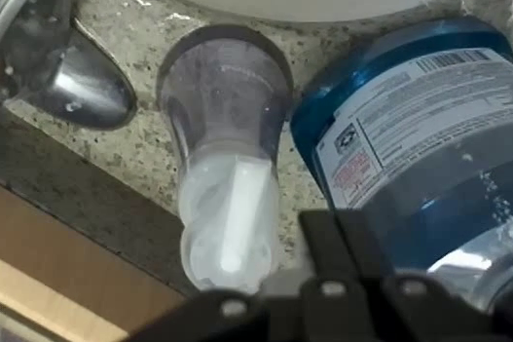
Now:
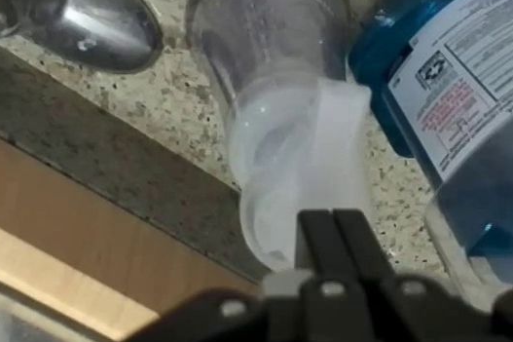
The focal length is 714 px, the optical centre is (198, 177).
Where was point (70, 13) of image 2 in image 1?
[60, 80]
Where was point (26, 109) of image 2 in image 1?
[21, 160]
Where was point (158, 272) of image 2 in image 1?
[126, 297]
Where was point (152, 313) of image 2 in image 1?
[119, 329]
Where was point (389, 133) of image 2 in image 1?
[317, 185]
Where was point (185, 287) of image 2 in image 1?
[148, 310]
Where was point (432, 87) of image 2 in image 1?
[344, 152]
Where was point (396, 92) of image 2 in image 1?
[321, 153]
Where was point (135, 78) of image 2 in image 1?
[113, 134]
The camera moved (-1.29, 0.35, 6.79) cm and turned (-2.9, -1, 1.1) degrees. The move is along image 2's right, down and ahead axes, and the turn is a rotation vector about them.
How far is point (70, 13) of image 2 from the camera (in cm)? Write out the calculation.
Same point in image 1: (60, 80)
Lens distortion: small
Without the rotation = (60, 80) rotated by (2.9, 1, -1.1) degrees = (70, 46)
Parallax in y = 46 − 13 = 33 px
Pixels from centre = 46 − 177 = -131 px
Depth = (focal length × move down − pixels from centre × move ahead) ÷ parallax = (714 × 0.35 − (-131) × 6.79) ÷ 33 = (249.9 − (-889.49)) ÷ 33 = 1139.39 ÷ 33 = 34.5 cm
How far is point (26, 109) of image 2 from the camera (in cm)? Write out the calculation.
Same point in image 1: (21, 160)
Lens distortion: small
Without the rotation = (21, 160) rotated by (2.9, 1, -1.1) degrees = (33, 127)
Parallax in y = 127 − 109 = 18 px
Pixels from centre = 127 − 177 = -50 px
Depth = (focal length × move down − pixels from centre × move ahead) ÷ parallax = (714 × 0.35 − (-50) × 6.79) ÷ 18 = (249.9 − (-339.5)) ÷ 18 = 589.4 ÷ 18 = 32.7 cm
